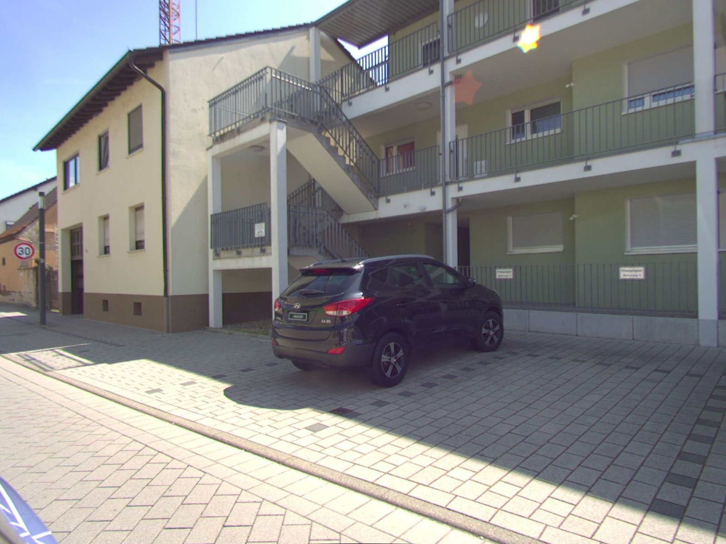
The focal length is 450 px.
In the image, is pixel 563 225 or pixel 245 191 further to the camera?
pixel 245 191

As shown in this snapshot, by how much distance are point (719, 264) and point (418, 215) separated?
8.42 m

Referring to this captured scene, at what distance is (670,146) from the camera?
7.94 m

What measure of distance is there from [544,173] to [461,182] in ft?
6.49

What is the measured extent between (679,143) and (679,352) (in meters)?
3.59

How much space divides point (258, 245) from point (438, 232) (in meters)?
5.84

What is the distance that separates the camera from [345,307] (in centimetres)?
547

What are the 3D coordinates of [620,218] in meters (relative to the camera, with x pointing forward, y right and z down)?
(9.92, 5.64, -1.15)

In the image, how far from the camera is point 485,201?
12.3m

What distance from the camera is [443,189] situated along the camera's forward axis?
36.7 ft

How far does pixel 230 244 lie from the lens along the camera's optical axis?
1302 cm

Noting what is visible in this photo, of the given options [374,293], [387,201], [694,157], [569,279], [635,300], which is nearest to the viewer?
[374,293]

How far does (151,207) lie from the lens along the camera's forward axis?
498 inches

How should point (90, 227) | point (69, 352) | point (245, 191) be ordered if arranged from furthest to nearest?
point (90, 227) → point (245, 191) → point (69, 352)

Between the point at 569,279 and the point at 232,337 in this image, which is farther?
the point at 569,279

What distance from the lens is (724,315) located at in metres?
7.46

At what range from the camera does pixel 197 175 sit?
12.3 metres

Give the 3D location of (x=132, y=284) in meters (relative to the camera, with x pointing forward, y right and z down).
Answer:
(13.73, -6.98, 0.39)

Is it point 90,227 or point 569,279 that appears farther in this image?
point 90,227

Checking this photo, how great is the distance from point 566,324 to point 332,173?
690cm

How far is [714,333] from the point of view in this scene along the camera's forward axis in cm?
753

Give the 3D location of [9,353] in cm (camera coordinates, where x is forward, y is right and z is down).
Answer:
(922, -718, 162)

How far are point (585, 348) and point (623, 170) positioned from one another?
12.4 ft
